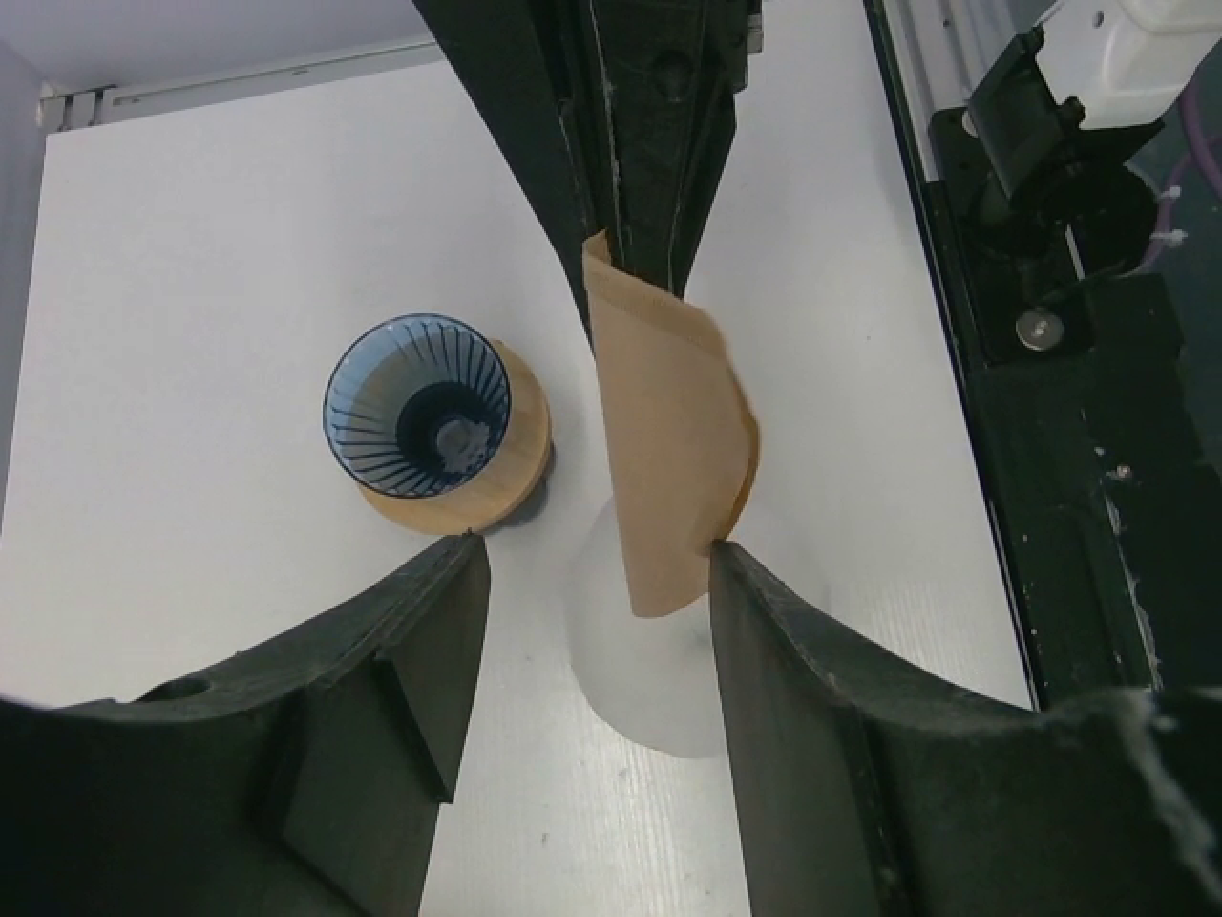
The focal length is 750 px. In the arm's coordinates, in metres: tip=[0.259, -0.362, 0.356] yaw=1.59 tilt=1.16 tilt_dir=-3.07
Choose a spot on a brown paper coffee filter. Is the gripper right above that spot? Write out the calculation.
Brown paper coffee filter: pixel (676, 411)
Where the gripper would land: (682, 632)
Offset right in the image ≈ 0.017 m
Offset up in the image ≈ 0.024 m
Image right, in the arm's axes = (cos(yaw), sin(yaw)) = (cos(1.59), sin(1.59)) = (-0.019, 1.000)
Image up, in the arm's axes = (-sin(yaw), cos(yaw)) = (-1.000, -0.019)
Move = offset right × image right + offset up × image up = 0.017 × (-0.019, 1.000) + 0.024 × (-1.000, -0.019) = (-0.024, 0.017) m
Goal = tip + move = (0.259, -0.362) + (-0.024, 0.017) = (0.235, -0.345) m
Length of the move = √((-0.024)² + 0.017²) = 0.029 m
Lined up (within 0.02 m)? 0.029 ≥ 0.02, so no
